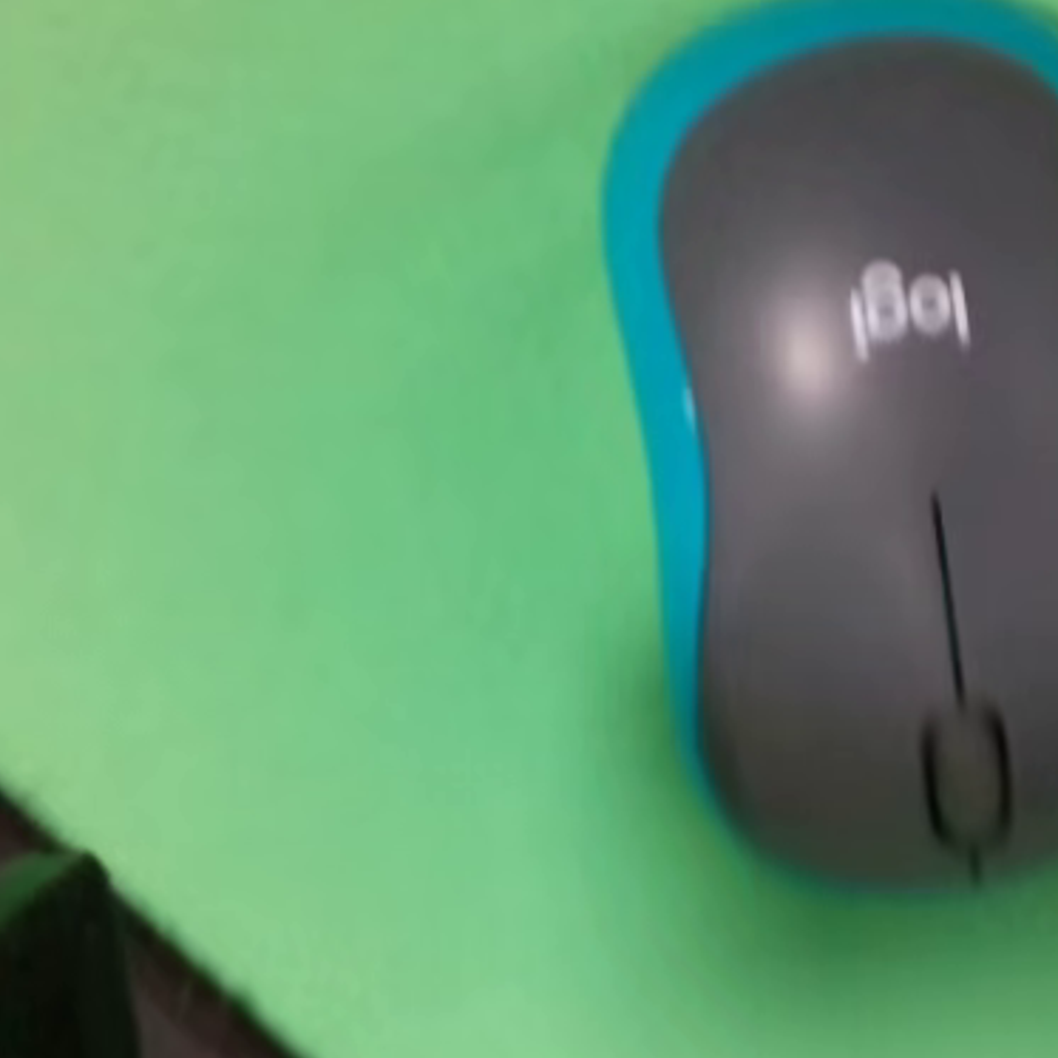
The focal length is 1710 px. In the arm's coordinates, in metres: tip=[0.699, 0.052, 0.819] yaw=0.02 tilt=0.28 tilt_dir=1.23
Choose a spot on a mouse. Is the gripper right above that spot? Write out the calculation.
Mouse: pixel (934, 469)
Where the gripper would land: (754, 756)
Gap right in the image ~ 0.017 m
Gap up in the image ~ 0.030 m
Image right, in the arm's axes = (cos(yaw), sin(yaw)) = (cos(0.02), sin(0.02)) = (1.000, 0.020)
Image up, in the arm's axes = (-sin(yaw), cos(yaw)) = (-0.020, 1.000)
Move = gap right * image right + gap up * image up = 0.017 * (1.000, 0.020) + 0.030 * (-0.020, 1.000) = (0.016, 0.030) m
New position = tip + move = (0.699, 0.052) + (0.016, 0.030) = (0.715, 0.082) m
Distance to move = sqrt(0.016**2 + 0.030**2) = 0.034 m
Lined up (within 0.02 m)? 0.034 >= 0.02, so no
